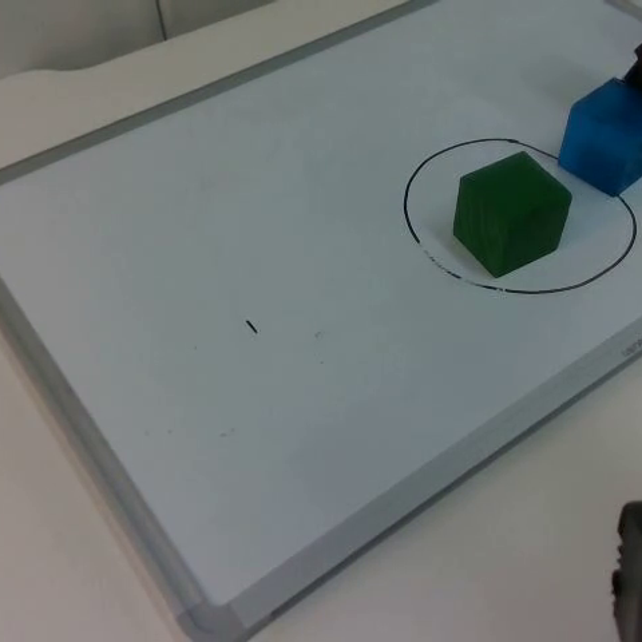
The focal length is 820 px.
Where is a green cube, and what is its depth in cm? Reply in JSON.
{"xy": [510, 213], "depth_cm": 48.4}
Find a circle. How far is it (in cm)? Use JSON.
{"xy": [520, 286], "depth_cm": 51.4}
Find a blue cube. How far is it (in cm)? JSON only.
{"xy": [613, 134], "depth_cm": 53.5}
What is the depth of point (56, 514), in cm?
42.3
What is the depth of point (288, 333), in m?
0.494
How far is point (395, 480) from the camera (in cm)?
42.9
